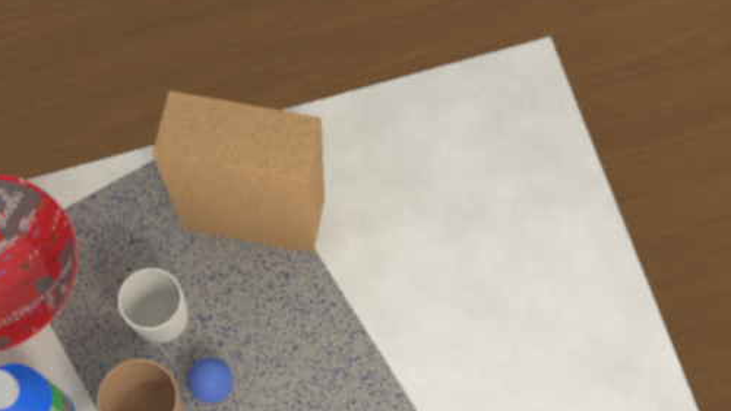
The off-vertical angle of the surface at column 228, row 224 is 0 deg.
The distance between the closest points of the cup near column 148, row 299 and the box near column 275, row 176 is 0.061 meters.
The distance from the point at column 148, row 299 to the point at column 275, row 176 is 0.236 meters.
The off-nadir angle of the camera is 20 deg.
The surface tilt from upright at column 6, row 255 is 90 deg.
